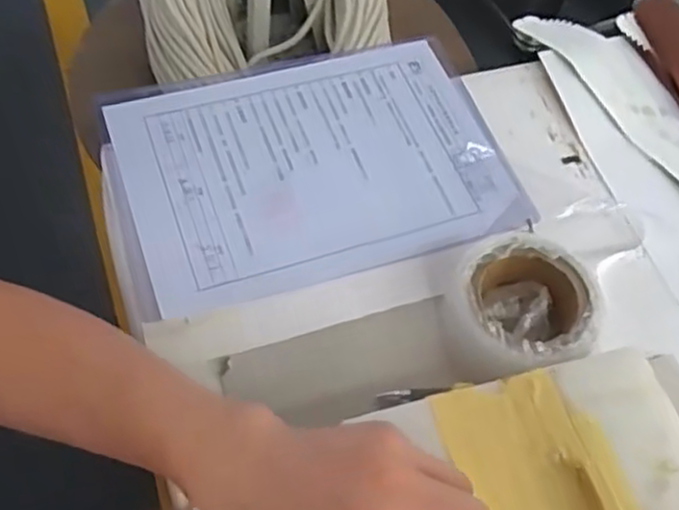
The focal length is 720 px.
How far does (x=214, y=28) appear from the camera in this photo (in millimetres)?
963

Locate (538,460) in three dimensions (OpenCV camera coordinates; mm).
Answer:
(113, 117, 412)

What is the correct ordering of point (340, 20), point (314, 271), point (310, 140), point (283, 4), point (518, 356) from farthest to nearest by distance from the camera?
point (283, 4) → point (340, 20) → point (310, 140) → point (314, 271) → point (518, 356)

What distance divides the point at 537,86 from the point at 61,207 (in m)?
1.36

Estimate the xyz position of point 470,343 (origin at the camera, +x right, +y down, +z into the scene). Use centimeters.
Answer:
(8.6, 5.7, 47.0)

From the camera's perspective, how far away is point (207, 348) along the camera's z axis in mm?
493

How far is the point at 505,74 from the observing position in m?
0.65

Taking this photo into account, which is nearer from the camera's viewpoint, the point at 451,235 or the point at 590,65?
the point at 451,235

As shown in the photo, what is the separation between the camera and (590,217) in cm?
56.3

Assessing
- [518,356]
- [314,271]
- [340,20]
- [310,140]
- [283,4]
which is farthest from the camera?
[283,4]

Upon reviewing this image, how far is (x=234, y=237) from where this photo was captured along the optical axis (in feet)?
1.77

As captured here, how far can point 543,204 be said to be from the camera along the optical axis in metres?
0.57

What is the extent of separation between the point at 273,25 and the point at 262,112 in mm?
512

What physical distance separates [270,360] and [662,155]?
37.1 cm

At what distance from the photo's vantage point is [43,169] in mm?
1706

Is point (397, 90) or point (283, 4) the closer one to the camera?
point (397, 90)

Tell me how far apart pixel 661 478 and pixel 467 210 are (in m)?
0.24

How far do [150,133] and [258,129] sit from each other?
3.40 inches

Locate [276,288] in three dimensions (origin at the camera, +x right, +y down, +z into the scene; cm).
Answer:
(-4.5, 2.4, 52.1)

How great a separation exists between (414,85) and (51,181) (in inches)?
52.00

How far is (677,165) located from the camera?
601mm

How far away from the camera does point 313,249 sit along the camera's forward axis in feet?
1.76

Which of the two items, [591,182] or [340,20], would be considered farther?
[340,20]
